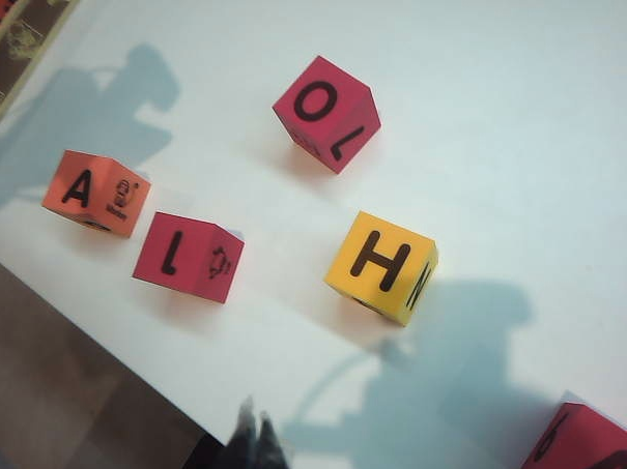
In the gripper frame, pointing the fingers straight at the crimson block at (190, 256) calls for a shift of 71 millimetres left and 92 millimetres down.
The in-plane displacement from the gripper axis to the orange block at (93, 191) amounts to 156 millimetres left and 72 millimetres down.
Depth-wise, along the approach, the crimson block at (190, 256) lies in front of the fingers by 207 millimetres.
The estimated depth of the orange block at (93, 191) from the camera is 364 millimetres.
